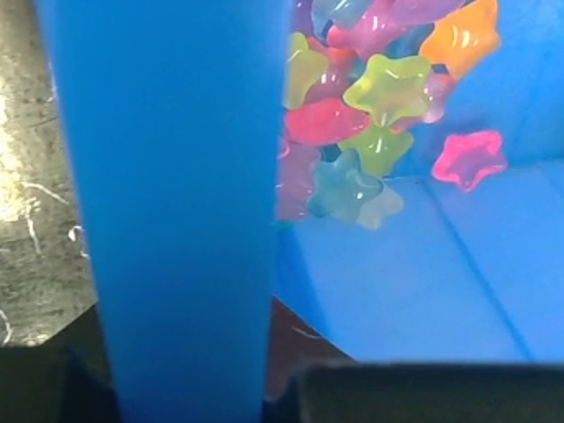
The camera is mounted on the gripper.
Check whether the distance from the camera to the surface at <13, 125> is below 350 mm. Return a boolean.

true

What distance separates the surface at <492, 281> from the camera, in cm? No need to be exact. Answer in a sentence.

Relative to the camera, the surface at <492, 281> sits at a depth of 17 cm.

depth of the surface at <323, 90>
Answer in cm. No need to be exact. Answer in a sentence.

Along the camera's viewing axis, the surface at <323, 90> is 16 cm out.

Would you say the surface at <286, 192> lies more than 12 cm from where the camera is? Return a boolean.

true

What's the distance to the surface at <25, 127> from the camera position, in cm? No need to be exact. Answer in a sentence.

From where the picture was taken, the surface at <25, 127> is about 20 cm away.

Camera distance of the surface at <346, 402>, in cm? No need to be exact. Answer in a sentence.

The distance between the lens and the surface at <346, 402> is 3 cm.

